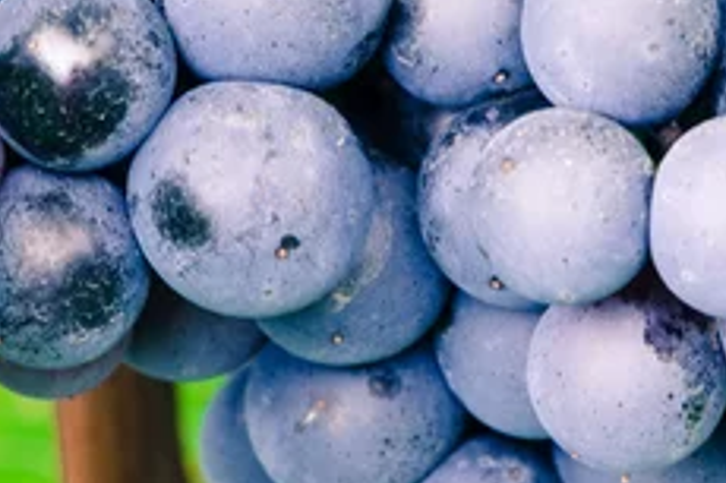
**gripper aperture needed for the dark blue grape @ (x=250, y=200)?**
1.6 cm.

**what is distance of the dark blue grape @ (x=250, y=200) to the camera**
22.8 cm.

